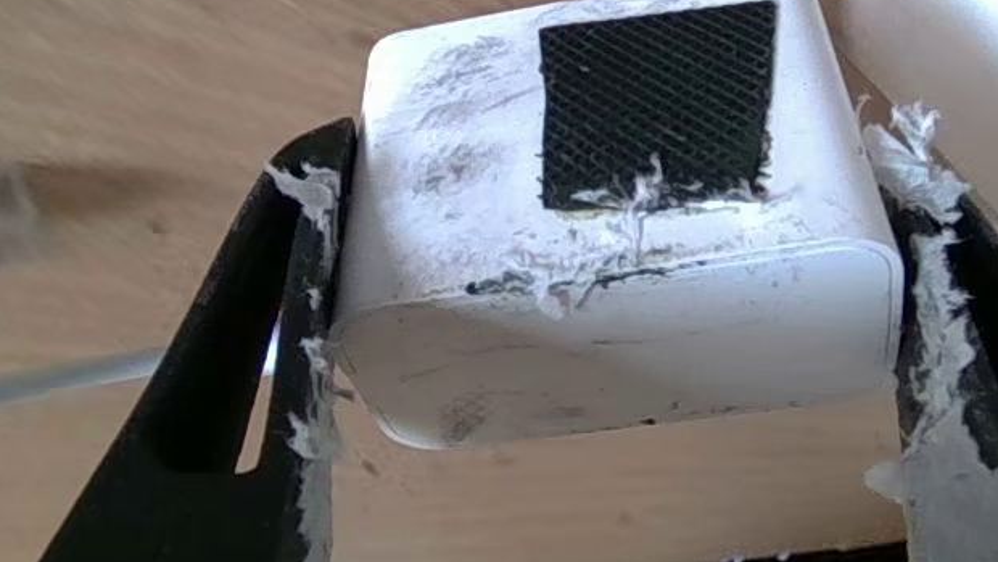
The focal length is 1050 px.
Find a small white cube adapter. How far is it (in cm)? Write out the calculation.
Location: (623, 256)
Opposite edges: (342, 265), (869, 169)
Apparent span = √((869 − 342)² + (265 − 169)²) = 536 px
Real span ≈ 5.7 cm
Depth = focal length × real span ÷ apparent span = 1050 × 5.7 ÷ 536 = 11.2 cm
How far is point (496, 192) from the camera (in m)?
0.115
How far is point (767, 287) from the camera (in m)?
0.106
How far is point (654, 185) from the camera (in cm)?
11.1
